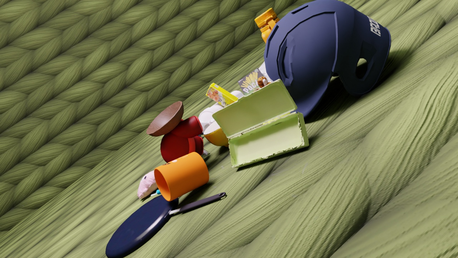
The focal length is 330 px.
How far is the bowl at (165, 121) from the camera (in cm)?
82.4
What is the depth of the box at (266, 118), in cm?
65.0
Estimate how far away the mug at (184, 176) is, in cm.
73.7
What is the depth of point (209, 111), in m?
1.04
